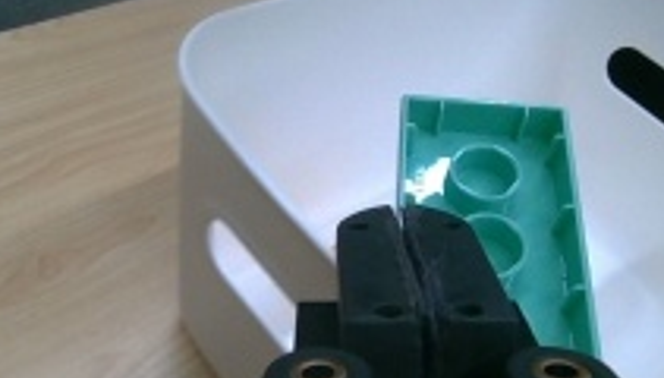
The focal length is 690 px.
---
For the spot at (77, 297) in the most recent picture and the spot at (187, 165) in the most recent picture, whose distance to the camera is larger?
spot at (77, 297) in the most recent picture
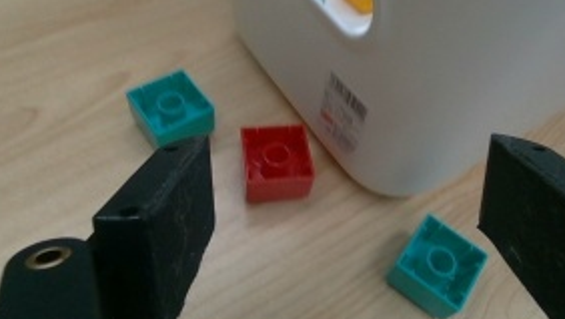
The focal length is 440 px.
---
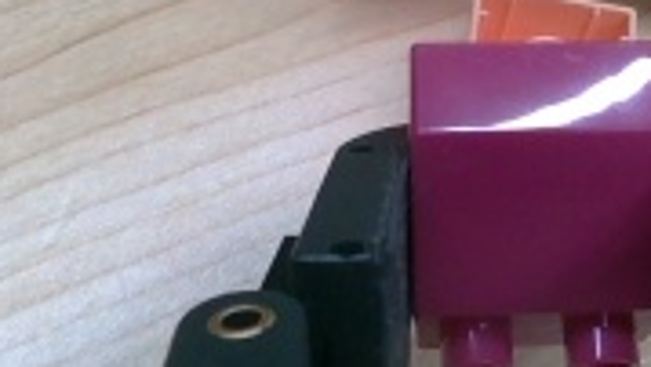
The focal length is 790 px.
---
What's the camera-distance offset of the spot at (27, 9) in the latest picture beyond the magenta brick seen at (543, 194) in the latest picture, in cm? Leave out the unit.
8.5
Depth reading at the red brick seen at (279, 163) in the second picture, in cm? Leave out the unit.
21.5
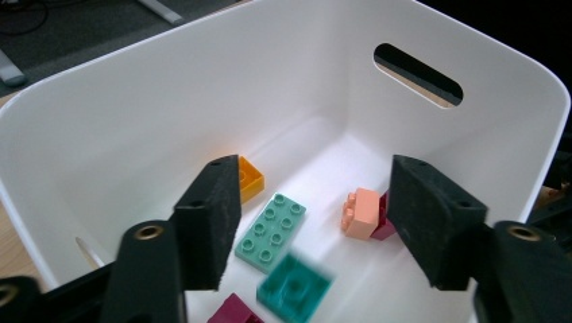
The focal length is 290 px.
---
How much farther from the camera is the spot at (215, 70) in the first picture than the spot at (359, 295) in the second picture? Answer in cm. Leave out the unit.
4.7
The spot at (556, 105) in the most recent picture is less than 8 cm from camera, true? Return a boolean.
false
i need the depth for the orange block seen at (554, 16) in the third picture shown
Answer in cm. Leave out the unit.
14.7
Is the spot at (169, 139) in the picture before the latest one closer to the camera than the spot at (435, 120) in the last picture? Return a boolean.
true
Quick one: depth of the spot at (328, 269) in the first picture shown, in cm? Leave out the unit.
17.4
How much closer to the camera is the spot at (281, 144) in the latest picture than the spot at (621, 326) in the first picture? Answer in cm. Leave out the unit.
6.4
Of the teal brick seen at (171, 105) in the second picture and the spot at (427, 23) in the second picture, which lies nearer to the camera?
spot at (427, 23) in the second picture
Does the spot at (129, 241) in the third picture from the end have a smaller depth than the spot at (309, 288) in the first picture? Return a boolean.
true
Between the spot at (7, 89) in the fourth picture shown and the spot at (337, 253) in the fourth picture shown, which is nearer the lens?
spot at (337, 253) in the fourth picture shown
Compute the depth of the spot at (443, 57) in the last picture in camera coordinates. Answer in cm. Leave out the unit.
22.0
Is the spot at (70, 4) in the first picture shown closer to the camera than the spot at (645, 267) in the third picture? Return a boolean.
false
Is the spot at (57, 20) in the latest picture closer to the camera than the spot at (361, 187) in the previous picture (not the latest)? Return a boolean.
false
